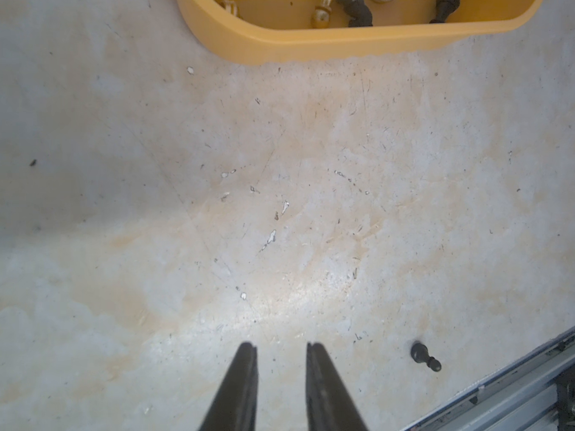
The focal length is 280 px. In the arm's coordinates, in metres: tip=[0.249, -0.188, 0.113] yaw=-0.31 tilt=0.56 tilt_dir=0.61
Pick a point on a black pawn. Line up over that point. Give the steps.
Black pawn: pixel (448, 0)
Where the gripper would land: (217, 263)
Gap right in the picture: about 0.177 m
Gap up in the picture: about 0.182 m
Picture right, in the arm's axes = (cos(yaw), sin(yaw)) = (cos(-0.31), sin(-0.31)) = (0.952, -0.305)
Picture up, in the arm's axes = (-sin(yaw), cos(yaw)) = (0.305, 0.952)
Move = gap right * picture right + gap up * picture up = 0.177 * (0.952, -0.305) + 0.182 * (0.305, 0.952) = (0.224, 0.119) m
New position = tip + move = (0.249, -0.188) + (0.224, 0.119) = (0.473, -0.069) m
Distance to move = sqrt(0.224^2 + 0.119^2) = 0.254 m
Lined up before moving (within 0.02 m)? 0.254 >= 0.02, so no
